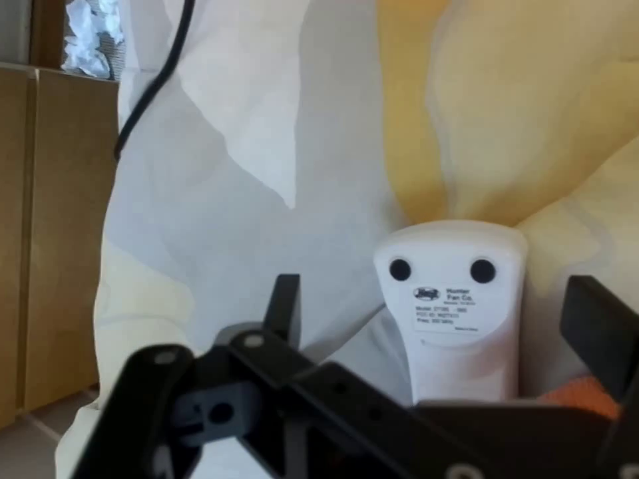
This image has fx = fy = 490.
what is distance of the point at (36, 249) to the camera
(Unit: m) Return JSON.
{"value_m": 1.146}

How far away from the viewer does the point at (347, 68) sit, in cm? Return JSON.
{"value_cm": 22.0}

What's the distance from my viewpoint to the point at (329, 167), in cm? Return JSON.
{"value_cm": 23.6}

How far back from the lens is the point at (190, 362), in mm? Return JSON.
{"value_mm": 107}

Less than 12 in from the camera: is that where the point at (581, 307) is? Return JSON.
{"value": true}

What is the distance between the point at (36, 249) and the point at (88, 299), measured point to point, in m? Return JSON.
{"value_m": 0.219}

